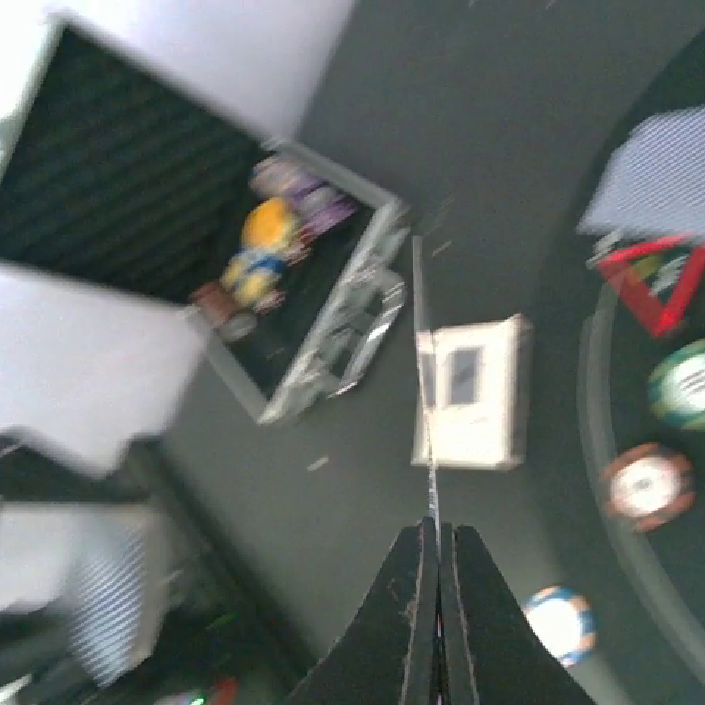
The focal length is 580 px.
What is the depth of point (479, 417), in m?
0.362
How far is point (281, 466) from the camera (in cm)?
50.6
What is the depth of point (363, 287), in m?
0.465
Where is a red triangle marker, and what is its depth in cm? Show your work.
Position in the image: (654, 275)
Edge pixels: (625, 303), (698, 245)
Span in the image = sqrt((698 - 625)^2 + (303 - 245)^2) = 93 px
Real span ≈ 5.0 cm
Depth = focal length * real span / span in the image = 580 * 5.0 / 93 = 31.2 cm
